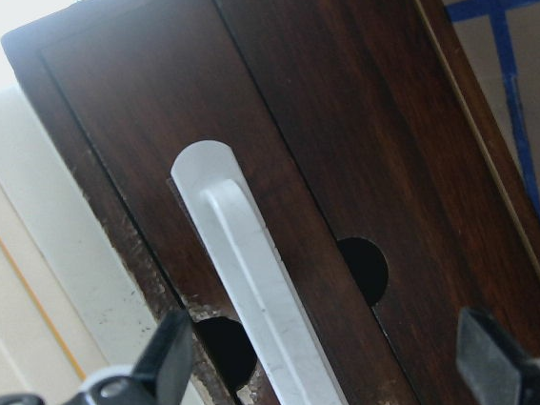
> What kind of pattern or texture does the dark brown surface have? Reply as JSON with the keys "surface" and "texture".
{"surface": "dark brown panels", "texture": "wood grain"}
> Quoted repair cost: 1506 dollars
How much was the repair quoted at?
The repair was quoted at 1506 dollars.
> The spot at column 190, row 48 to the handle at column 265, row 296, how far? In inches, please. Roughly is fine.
About 5 in.
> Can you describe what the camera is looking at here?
The view shows dark brown wooden furniture with panels that have rounded cutouts at their edges, and a long pale grey or white handle-like piece lies across it. Dark gripper parts show at the lower left and lower right. There is a pale surface on the left, and blue strips on a tan surface at the upper right.
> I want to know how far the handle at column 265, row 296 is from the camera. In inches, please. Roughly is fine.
Close to 7 in.
